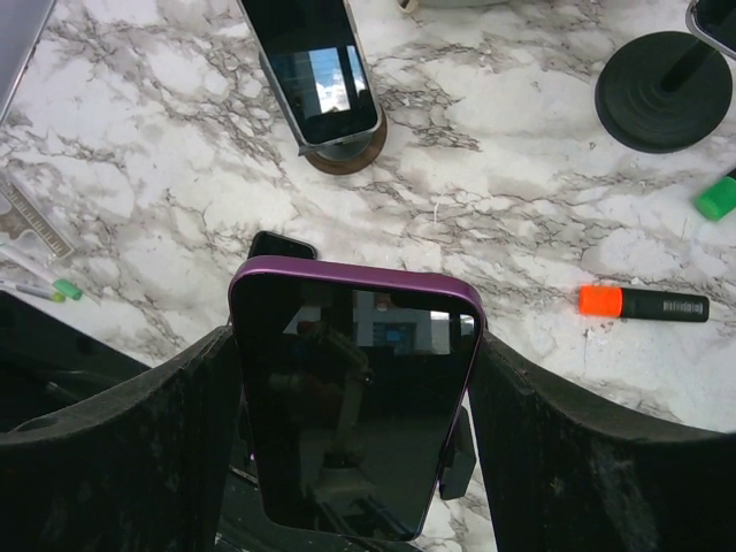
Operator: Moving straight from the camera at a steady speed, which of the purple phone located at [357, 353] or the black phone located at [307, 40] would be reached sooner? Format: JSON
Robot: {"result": "the purple phone"}
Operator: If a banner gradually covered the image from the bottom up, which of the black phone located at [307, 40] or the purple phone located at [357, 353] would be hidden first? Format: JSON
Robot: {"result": "the purple phone"}
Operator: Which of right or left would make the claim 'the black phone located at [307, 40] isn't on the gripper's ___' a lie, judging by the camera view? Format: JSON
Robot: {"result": "left"}
